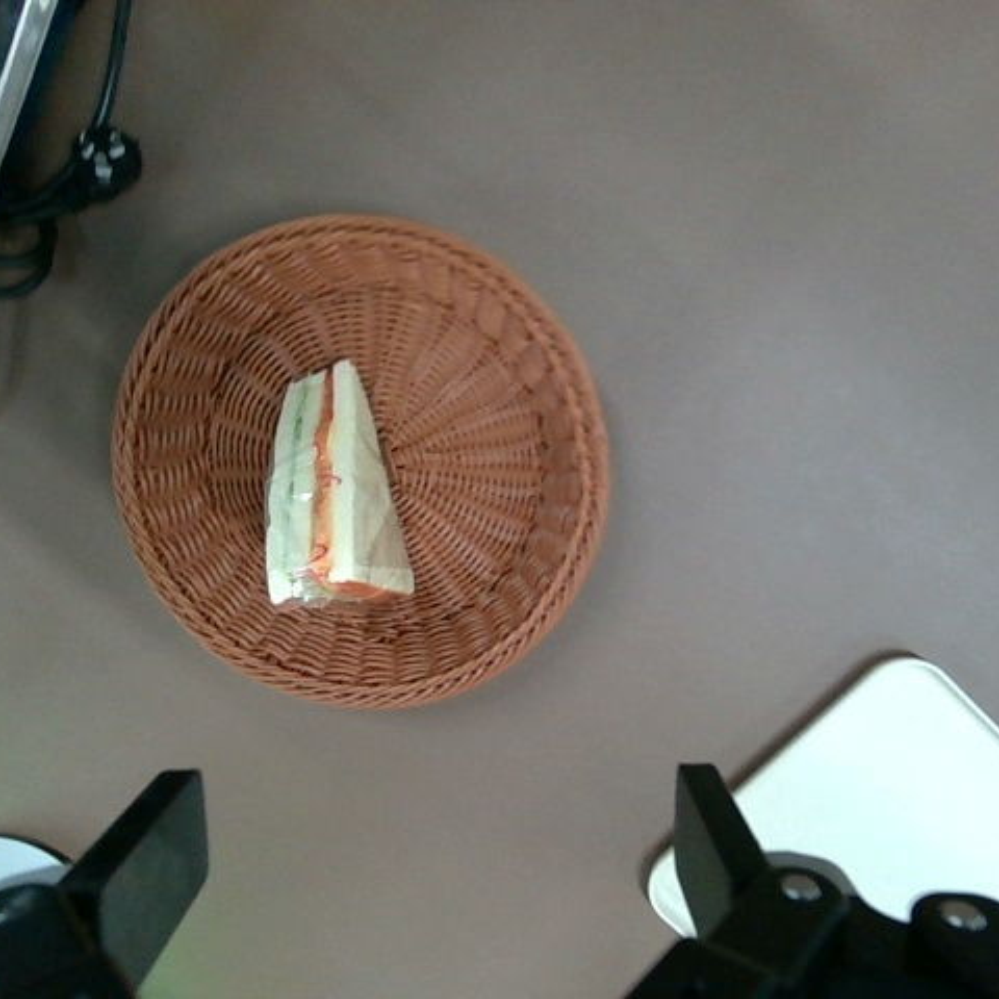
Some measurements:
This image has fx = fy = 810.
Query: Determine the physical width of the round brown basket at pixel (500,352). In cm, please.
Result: 29.8cm.
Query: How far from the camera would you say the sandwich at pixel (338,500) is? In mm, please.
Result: 447mm.
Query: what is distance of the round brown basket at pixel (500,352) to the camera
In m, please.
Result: 0.509m.
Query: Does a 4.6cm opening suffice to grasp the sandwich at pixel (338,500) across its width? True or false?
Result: False.
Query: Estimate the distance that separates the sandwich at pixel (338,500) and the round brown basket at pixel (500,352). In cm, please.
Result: 14.2cm.
